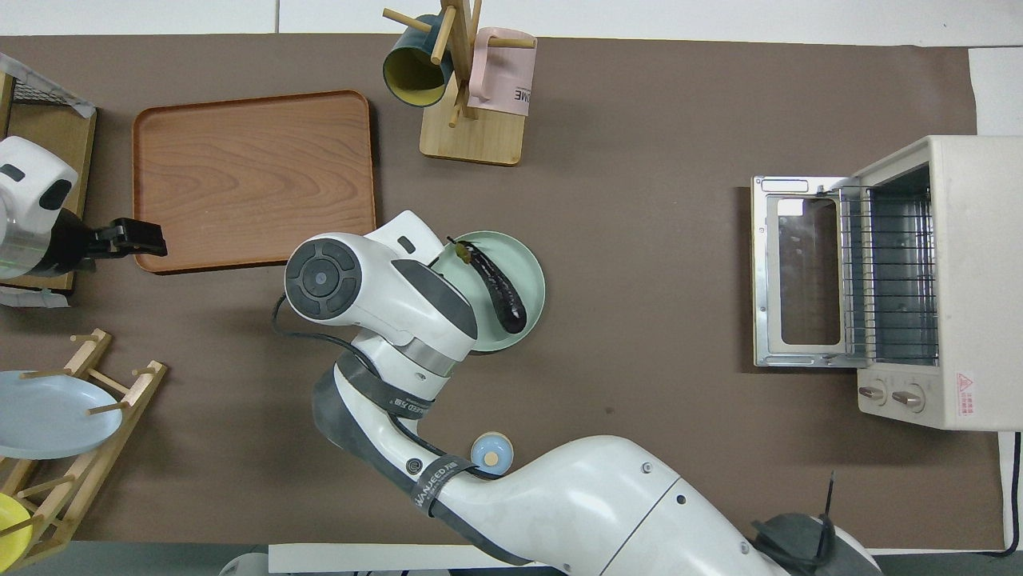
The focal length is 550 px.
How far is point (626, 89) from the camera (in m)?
0.883
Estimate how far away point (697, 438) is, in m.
0.839
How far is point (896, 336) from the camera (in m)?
0.826
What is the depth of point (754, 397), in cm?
84.0
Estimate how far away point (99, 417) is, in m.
0.766
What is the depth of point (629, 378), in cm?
84.6
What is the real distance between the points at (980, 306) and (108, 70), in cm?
128.6
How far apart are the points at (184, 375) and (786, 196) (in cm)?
96.4
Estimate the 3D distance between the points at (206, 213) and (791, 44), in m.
0.968
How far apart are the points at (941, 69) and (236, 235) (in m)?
1.153
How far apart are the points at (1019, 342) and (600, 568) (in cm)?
61.8
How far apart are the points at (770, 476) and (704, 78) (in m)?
0.631
